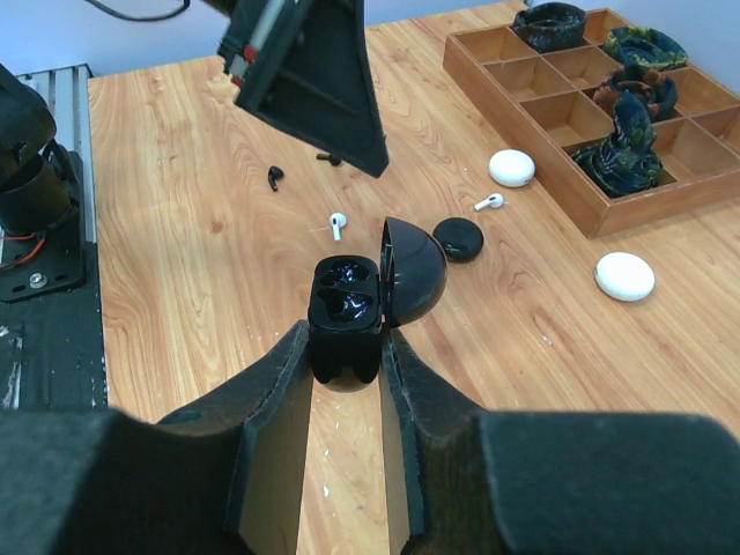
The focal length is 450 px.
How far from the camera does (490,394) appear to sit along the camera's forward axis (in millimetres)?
354

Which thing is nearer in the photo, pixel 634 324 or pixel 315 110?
pixel 315 110

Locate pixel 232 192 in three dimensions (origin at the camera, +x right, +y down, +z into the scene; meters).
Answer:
(-0.145, -0.089, 0.487)

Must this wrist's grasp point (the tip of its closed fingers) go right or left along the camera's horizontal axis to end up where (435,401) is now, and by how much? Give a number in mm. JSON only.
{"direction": "right", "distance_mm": 19}

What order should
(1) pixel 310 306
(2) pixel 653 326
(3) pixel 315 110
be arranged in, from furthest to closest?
(2) pixel 653 326
(3) pixel 315 110
(1) pixel 310 306

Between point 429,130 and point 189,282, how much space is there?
0.34 m

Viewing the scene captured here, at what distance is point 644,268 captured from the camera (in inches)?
15.89

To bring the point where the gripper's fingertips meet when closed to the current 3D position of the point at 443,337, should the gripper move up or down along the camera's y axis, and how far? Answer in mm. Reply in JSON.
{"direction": "down", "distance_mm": 34}

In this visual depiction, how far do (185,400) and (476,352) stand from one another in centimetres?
23.7

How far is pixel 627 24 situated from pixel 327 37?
62.5 centimetres

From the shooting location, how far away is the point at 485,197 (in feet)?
1.60

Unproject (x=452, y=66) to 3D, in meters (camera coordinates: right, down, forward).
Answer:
(0.118, -0.286, 0.615)

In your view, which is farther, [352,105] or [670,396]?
[670,396]

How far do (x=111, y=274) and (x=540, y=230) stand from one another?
1.384ft

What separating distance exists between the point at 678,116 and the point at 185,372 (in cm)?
58.2

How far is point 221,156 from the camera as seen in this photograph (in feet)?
1.72

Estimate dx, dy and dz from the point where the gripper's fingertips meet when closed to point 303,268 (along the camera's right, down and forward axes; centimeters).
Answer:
(-5.3, -2.5, 27.8)

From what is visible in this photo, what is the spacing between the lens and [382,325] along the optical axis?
12.4cm

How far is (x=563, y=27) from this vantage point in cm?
56.0

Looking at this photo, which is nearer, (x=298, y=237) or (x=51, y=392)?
(x=51, y=392)

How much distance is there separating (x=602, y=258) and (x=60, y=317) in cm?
49.3

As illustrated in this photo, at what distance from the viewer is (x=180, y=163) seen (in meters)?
0.52

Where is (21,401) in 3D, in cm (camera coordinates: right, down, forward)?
(-26.7, 9.9, 34.4)

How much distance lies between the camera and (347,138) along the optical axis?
231 mm

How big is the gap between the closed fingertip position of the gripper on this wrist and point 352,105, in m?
0.13

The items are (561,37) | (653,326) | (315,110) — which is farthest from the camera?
(561,37)

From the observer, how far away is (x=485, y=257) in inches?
17.19
